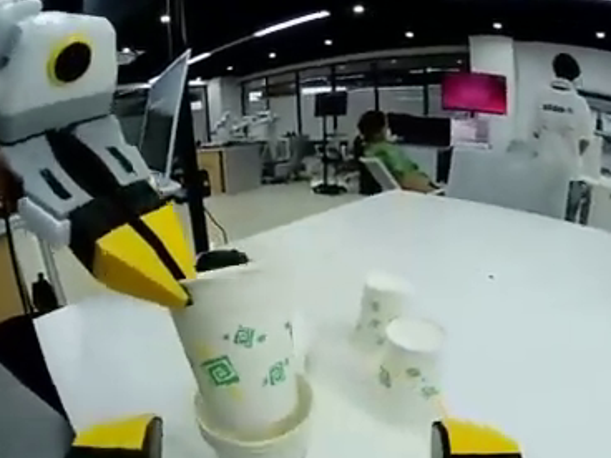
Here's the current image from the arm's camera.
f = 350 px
farther from viewpoint pixel 334,165 vs pixel 337,438: Pixel 334,165.
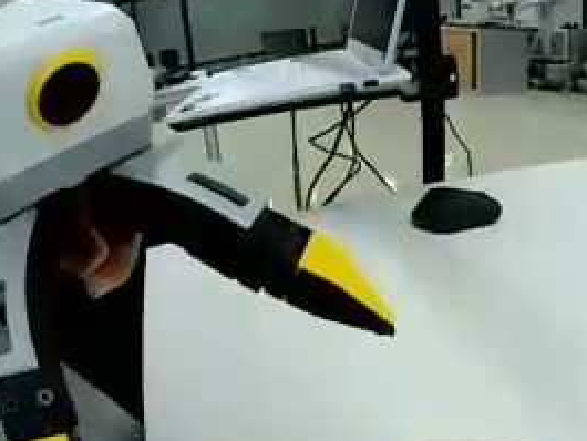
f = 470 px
farther from viewpoint pixel 178,1 vs pixel 218,435: Pixel 178,1.
